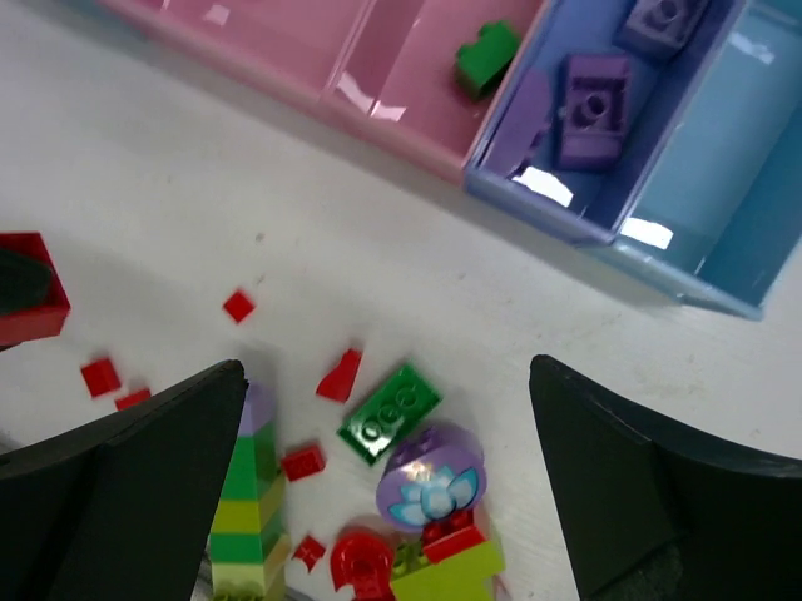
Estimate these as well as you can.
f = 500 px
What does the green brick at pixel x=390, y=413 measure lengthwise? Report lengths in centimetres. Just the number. 6
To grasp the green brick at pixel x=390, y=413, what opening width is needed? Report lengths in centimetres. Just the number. 3
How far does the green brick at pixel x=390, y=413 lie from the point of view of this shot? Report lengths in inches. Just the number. 12
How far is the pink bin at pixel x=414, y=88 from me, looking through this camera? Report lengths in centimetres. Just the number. 29
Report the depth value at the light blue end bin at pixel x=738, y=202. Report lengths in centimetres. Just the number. 28
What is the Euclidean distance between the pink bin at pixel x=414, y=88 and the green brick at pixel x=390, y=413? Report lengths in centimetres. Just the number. 20
